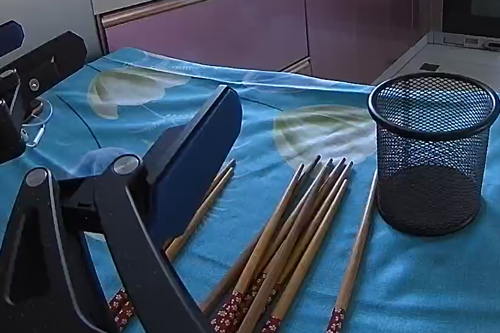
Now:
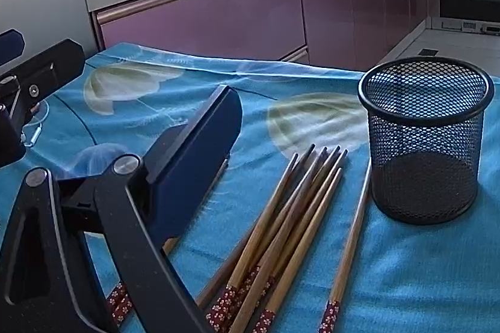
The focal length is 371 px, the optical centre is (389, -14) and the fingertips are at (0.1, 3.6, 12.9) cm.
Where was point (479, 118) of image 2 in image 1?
[485, 133]
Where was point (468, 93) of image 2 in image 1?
[475, 109]
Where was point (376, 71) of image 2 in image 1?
[385, 86]
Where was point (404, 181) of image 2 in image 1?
[410, 193]
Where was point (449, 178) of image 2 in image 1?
[454, 191]
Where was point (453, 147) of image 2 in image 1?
[459, 161]
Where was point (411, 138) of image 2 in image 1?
[417, 151]
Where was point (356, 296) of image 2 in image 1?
[361, 303]
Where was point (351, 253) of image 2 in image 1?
[356, 262]
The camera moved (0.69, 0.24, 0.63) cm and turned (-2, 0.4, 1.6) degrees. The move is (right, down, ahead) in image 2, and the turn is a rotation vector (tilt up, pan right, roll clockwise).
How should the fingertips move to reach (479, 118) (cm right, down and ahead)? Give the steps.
In image 1: (485, 133)
Lens distortion: too large to triangulate
Depth ≈ 21.6 cm
Right of the camera ≈ 5.7 cm
Down from the camera ≈ 8.2 cm
Offset = (right, down, depth) - fingertips = (5.7, 8.2, 21.6) - (0.1, 3.6, 12.9) = (5.6, 4.6, 8.7) cm
Between the fingers? no
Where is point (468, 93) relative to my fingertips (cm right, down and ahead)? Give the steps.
In image 1: (475, 109)
Lens distortion: small
Without the rotation = (475, 109) rotated by (2, -0.4, -1.6) degrees = (475, 92)
Shift in x = 475 - 468 = 7 px, too small to triangulate
Depth ≈ 24.7 cm
Right of the camera ≈ 5.5 cm
Down from the camera ≈ 7.5 cm
Offset = (right, down, depth) - fingertips = (5.5, 7.5, 24.7) - (0.1, 3.6, 12.9) = (5.4, 3.9, 11.8) cm
Between the fingers? no
